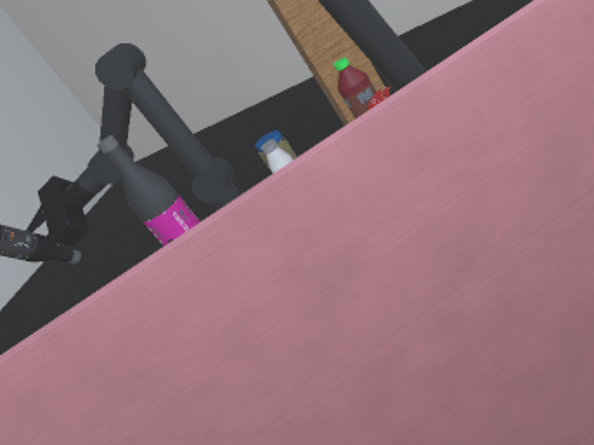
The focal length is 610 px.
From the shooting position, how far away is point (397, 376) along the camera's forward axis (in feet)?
2.424

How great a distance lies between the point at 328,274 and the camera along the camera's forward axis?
0.668 meters

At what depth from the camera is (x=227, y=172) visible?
1254mm

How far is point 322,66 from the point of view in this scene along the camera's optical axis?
2773 mm

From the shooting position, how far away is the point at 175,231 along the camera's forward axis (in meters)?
1.121

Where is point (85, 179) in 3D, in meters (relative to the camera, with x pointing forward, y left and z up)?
(1.307, 0.423, 0.092)

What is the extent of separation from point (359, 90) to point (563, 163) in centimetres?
60.1

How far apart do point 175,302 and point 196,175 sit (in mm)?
619

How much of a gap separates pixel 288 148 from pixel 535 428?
2.366 feet

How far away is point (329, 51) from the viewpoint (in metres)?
2.751

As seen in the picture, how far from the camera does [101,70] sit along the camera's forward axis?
1.120 m

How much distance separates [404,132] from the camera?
622mm

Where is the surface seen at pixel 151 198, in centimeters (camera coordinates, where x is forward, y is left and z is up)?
(109.1, 24.5, 4.5)

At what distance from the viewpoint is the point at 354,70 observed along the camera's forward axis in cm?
121.3

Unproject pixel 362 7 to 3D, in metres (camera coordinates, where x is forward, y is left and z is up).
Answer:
(0.798, -0.088, 0.292)
